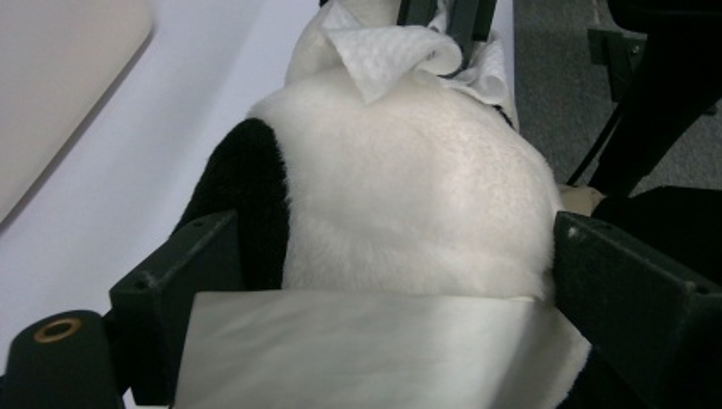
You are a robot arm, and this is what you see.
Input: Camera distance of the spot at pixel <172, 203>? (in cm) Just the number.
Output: 25.2
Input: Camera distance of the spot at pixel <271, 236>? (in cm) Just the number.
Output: 9.6
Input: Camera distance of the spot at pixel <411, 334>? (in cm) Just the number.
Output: 7.7
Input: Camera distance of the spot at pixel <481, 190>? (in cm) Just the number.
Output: 9.3
